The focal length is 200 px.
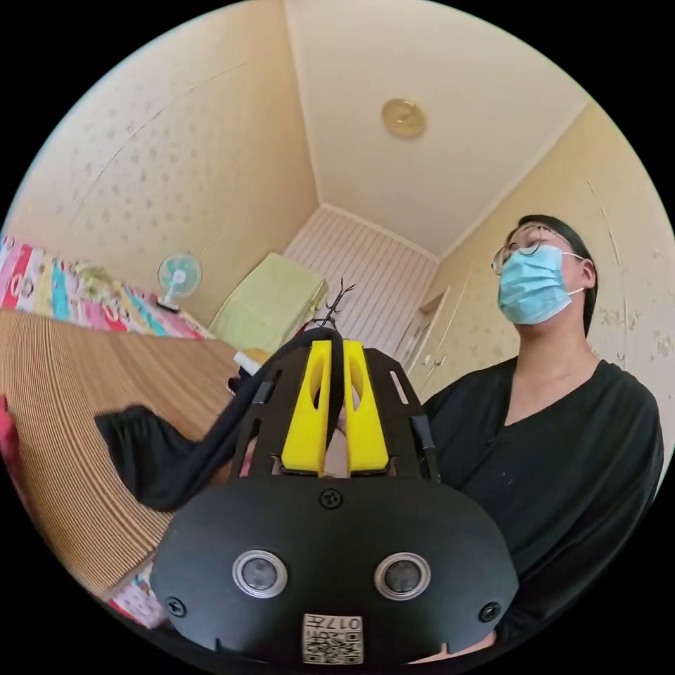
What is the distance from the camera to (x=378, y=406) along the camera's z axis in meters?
0.081

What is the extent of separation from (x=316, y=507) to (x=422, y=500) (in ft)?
0.099

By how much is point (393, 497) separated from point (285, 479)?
0.032 m

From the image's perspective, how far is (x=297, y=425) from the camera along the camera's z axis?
2.81 inches

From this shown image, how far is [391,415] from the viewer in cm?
7.6

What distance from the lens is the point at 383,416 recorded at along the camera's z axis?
0.250 feet

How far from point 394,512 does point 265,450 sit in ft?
0.156

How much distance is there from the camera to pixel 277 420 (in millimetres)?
73

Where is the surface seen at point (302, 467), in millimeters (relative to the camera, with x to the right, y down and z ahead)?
(-13, 43, 59)

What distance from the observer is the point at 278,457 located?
62 millimetres

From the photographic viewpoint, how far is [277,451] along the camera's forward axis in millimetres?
63

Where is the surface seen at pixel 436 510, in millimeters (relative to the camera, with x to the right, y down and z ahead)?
(27, 48, 40)

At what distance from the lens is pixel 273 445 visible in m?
0.064

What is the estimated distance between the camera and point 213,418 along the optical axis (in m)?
0.575

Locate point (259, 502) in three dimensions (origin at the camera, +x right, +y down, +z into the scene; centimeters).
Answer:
(-2.3, 4.5, 4.2)
